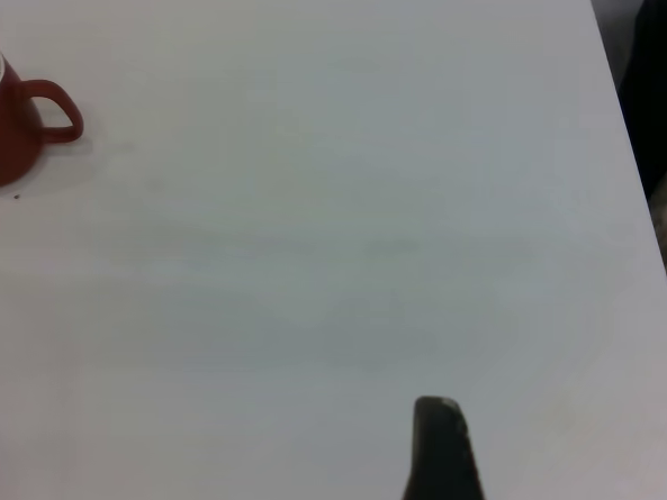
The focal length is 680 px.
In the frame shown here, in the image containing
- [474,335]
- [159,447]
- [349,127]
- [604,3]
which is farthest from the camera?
[604,3]

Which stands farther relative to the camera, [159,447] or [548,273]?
[548,273]

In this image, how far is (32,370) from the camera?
0.475 meters

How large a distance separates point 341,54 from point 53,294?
0.329 m

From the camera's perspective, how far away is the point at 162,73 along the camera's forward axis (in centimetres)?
61.4

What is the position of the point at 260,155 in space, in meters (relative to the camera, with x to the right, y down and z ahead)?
(-0.061, -0.080, 0.575)

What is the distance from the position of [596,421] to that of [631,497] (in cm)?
5.1

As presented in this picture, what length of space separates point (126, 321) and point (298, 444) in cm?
15.4

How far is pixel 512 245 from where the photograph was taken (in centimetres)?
54.2

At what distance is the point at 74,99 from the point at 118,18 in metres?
0.103

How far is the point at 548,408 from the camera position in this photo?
477 millimetres

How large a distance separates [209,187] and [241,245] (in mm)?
62

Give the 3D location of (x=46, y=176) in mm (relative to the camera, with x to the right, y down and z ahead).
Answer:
(-232, -59, 555)

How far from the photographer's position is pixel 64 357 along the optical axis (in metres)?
0.480

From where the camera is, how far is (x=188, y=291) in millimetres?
510

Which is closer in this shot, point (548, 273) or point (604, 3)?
point (548, 273)

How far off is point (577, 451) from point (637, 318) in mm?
116

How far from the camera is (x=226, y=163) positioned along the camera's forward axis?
1.866 feet

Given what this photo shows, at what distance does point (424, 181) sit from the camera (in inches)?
22.36

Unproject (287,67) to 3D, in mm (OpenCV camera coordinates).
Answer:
(-42, -166, 624)

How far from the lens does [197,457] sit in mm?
450

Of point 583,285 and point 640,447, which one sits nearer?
point 640,447

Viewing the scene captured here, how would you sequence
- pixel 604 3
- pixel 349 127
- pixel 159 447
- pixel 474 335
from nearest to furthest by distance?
pixel 159 447 < pixel 474 335 < pixel 349 127 < pixel 604 3
